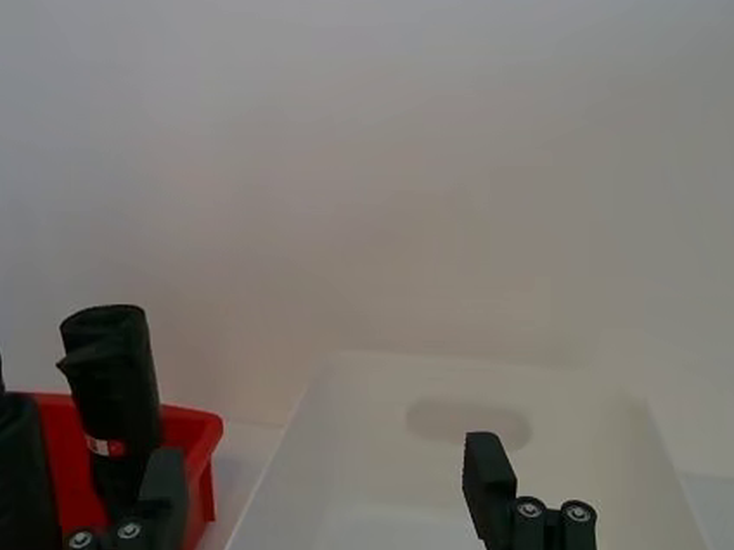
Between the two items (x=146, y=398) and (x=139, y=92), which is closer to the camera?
(x=146, y=398)

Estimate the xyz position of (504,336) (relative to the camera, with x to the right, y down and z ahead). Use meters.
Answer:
(0.098, 0.044, 0.502)

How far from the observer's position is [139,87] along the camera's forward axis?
1.527ft

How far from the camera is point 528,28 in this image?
0.418 m

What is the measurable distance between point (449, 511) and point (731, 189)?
0.891 feet

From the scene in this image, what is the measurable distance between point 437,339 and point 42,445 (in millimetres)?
293

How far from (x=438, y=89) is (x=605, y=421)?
22.7 cm

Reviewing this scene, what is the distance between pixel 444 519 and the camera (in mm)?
458

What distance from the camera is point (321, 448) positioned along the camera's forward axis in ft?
1.396

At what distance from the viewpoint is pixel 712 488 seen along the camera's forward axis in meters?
0.514

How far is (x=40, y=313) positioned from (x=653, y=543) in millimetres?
469

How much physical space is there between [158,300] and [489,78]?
298 mm

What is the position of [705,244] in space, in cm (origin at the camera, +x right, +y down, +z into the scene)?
(21.6, -2.0, 45.4)

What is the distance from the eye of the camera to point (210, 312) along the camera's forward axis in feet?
1.734

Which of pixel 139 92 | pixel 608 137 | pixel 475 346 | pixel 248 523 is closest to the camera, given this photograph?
pixel 248 523

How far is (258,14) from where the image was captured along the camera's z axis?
437 mm

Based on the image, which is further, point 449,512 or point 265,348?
point 265,348

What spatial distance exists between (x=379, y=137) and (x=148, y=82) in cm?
16.8

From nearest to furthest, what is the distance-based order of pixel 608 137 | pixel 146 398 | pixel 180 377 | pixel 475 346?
pixel 146 398
pixel 608 137
pixel 475 346
pixel 180 377

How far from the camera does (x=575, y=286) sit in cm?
47.9

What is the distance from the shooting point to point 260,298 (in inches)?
20.39

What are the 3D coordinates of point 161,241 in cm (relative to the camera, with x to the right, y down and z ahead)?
(-15.7, -2.6, 50.9)

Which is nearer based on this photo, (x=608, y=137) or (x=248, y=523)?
(x=248, y=523)
